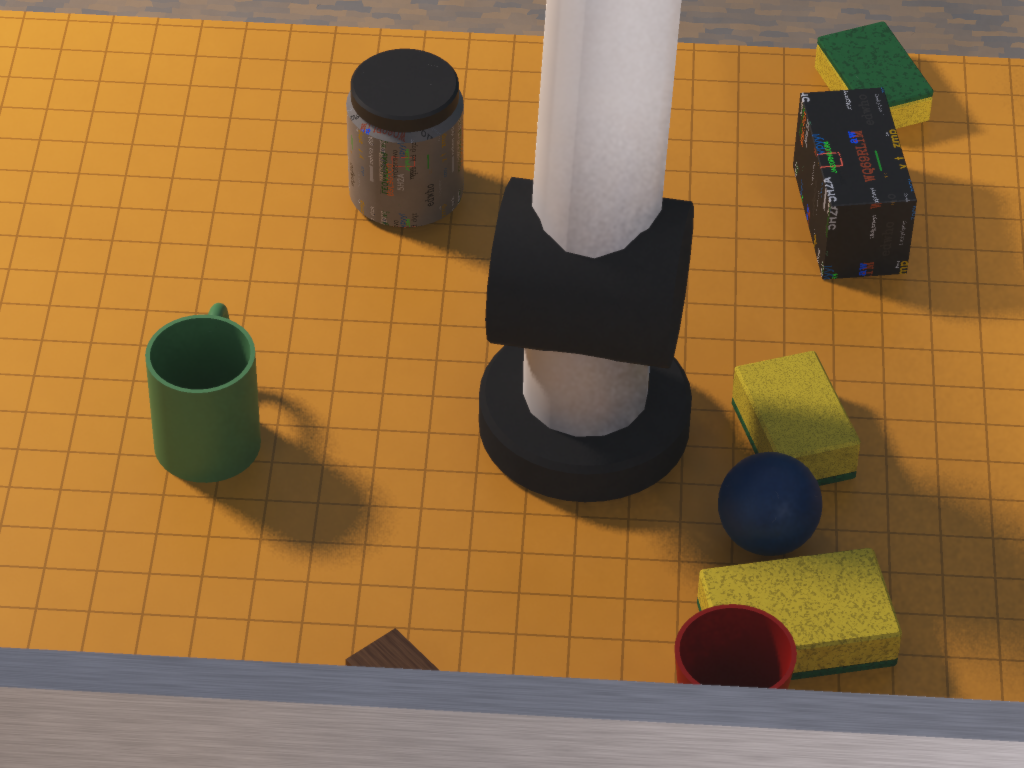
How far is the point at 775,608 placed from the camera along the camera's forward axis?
6.608 ft

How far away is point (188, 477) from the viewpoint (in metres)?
2.122

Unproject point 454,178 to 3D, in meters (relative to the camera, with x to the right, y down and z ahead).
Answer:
(-0.040, -0.144, 2.278)

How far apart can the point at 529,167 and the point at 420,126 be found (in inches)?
5.49

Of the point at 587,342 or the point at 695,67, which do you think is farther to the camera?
the point at 695,67

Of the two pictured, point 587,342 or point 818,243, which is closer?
point 587,342

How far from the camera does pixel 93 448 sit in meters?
2.143

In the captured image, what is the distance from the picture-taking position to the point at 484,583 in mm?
2067

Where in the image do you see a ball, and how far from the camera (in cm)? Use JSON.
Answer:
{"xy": [770, 503], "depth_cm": 203.9}

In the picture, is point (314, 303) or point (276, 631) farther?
point (314, 303)

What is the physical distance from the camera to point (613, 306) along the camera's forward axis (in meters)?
2.007

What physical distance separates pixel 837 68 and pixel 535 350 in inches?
16.82

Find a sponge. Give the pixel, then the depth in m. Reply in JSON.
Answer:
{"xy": [797, 415], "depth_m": 2.123}

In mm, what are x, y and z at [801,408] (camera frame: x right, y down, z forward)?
(190, 16, 2127)

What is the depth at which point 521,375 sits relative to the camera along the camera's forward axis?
7.042ft

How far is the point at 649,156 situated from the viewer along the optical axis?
1982mm

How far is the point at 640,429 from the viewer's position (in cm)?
211.4

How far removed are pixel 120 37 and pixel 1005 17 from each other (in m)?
1.269

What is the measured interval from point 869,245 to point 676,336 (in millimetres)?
228
